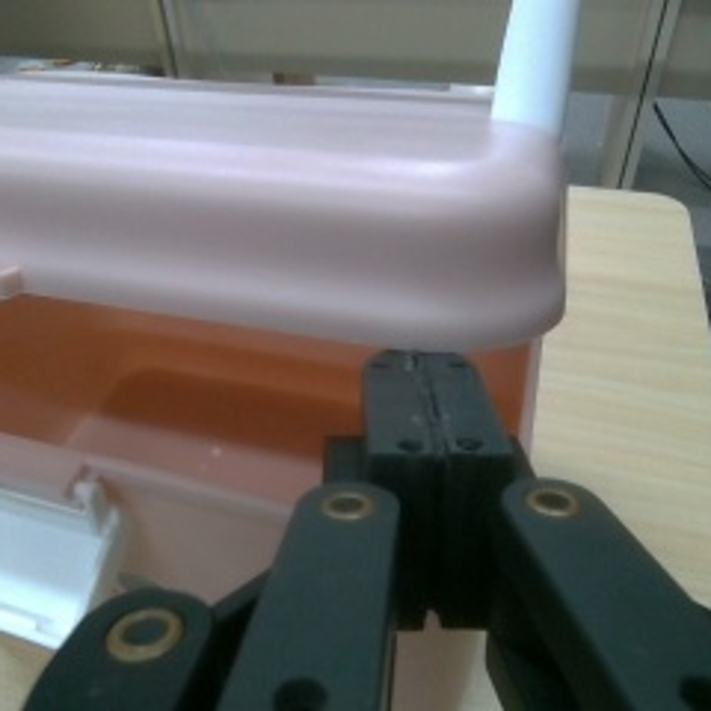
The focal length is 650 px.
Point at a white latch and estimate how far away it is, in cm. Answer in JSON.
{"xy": [16, 567], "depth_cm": 15.0}
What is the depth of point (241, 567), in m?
0.157
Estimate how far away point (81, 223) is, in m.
0.096
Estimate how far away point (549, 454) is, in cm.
29.8
